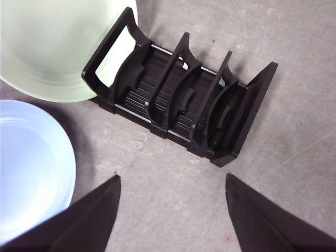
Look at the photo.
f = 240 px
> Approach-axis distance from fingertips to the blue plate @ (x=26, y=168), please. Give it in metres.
0.153 metres.
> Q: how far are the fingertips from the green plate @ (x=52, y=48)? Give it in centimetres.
24.3 centimetres.
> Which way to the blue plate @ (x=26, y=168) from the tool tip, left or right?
Left.
